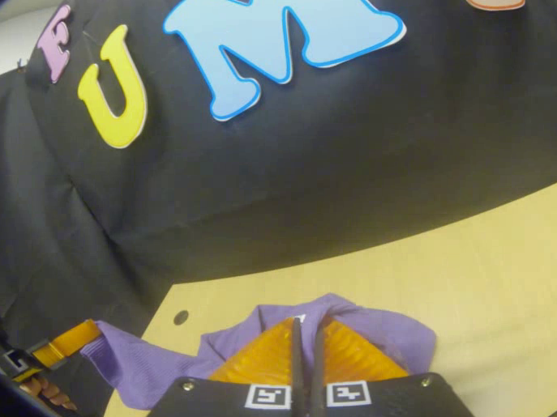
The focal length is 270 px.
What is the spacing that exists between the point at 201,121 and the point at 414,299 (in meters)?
0.49

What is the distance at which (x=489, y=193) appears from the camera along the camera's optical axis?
0.34 meters

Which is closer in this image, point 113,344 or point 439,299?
point 113,344

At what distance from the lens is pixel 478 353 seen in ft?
0.63

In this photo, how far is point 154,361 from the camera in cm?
20.7

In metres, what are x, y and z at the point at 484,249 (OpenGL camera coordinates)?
(0.317, -0.077, -0.309)

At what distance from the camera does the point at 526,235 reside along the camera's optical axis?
0.881 feet

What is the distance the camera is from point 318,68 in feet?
1.02

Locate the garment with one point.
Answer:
(377,336)

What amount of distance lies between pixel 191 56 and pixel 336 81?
0.26 metres

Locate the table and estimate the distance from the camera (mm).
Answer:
(515, 291), 221 mm

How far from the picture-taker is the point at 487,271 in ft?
0.91

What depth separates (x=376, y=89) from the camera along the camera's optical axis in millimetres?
304

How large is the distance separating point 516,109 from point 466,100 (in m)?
0.10

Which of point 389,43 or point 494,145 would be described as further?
point 494,145

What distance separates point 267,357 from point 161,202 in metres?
0.58

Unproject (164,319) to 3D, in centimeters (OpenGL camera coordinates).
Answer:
(-29.8, -32.1, -56.9)

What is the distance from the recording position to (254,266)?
0.61 meters

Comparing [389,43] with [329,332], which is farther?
[389,43]
